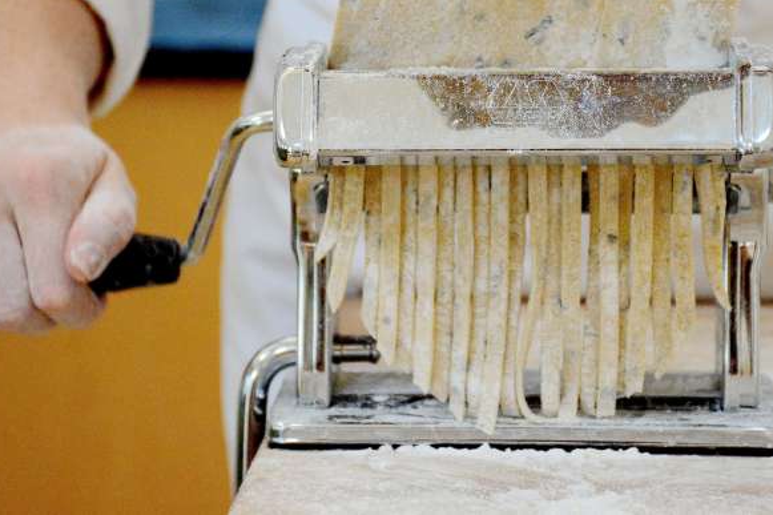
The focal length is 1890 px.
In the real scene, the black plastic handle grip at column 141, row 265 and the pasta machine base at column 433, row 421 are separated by 13.3 centimeters, point to point.
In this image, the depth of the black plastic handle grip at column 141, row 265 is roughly 73.5 centimeters.
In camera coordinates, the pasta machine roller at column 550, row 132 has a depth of 64.9 centimeters.
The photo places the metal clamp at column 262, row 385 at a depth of 71.9 centimeters.
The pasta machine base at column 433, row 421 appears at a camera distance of 69.4 centimeters.
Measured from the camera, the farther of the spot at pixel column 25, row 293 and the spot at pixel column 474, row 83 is the spot at pixel column 25, row 293.
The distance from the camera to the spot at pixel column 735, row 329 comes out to 70.2 centimeters.
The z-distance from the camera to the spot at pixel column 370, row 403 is 71.2 centimeters.
